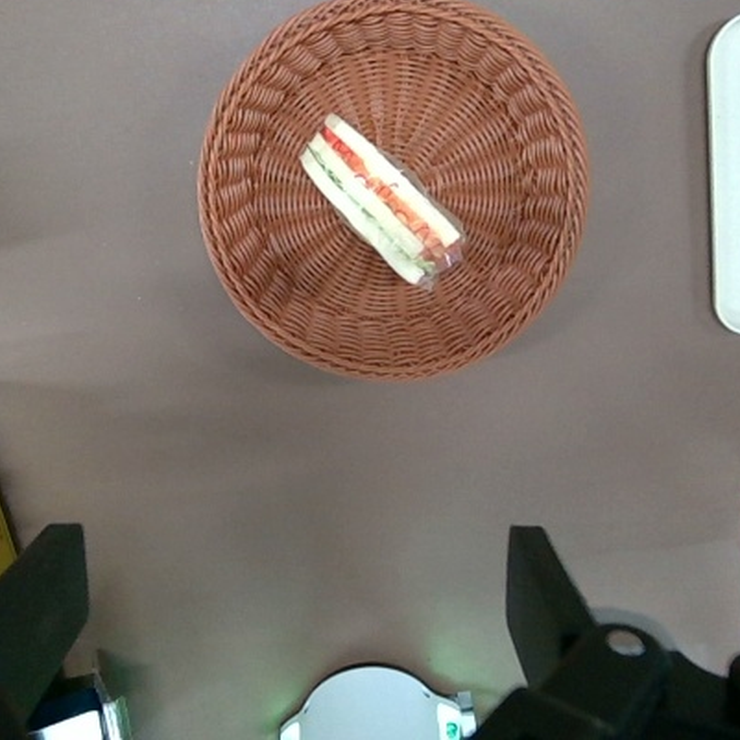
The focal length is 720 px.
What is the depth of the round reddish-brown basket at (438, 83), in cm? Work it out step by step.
True size ~ 28.7 cm
Edge pixels: (200, 184), (585, 184)
Apparent size = 585 - 200 = 385 px
Depth = focal length * true size / apparent size = 720 * 28.7 / 385 = 53.7 cm
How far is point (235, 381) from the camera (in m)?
0.635
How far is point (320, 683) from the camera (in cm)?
71.6
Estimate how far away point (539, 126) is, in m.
0.539
